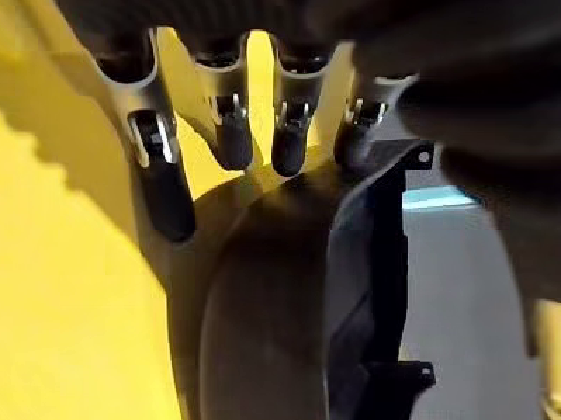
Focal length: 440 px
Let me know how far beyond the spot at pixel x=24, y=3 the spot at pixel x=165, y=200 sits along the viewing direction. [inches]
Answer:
1.5
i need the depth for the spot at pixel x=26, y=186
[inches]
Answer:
3.4
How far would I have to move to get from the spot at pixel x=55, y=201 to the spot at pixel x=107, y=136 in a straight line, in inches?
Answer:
0.9
